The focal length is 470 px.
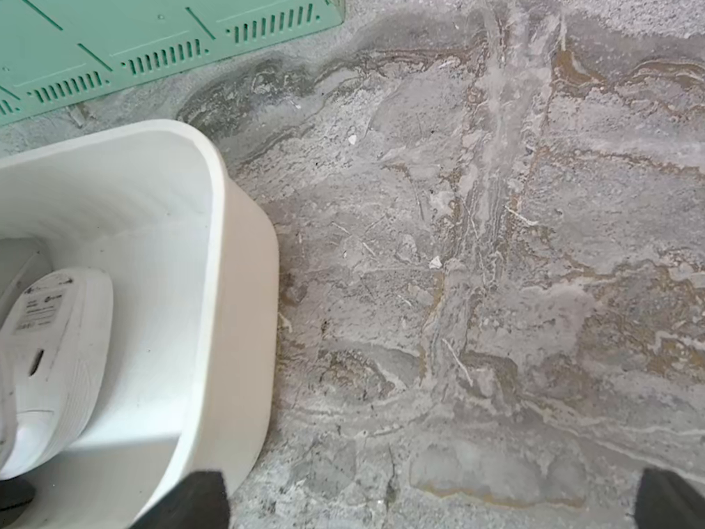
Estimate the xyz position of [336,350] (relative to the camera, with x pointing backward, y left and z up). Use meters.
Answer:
(-0.230, 0.006, -0.037)

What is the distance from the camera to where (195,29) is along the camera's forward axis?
0.995ft

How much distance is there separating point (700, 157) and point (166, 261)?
282 millimetres

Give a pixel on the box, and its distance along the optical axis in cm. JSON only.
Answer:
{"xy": [220, 192], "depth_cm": 19.9}

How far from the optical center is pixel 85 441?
27.6 cm

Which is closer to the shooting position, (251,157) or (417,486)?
(417,486)

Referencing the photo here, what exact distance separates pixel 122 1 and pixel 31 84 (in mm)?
114

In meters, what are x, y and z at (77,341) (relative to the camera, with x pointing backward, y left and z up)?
(-0.261, 0.131, -0.034)

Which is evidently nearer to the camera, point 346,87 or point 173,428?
point 173,428

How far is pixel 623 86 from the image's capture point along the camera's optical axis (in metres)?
0.206

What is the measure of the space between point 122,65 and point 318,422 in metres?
0.260

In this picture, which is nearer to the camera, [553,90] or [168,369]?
[553,90]

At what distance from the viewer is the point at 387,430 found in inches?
8.23

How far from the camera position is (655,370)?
0.169m

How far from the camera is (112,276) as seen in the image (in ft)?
0.999

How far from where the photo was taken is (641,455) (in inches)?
6.47

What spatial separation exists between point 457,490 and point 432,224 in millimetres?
110

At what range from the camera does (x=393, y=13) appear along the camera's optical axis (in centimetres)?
28.0
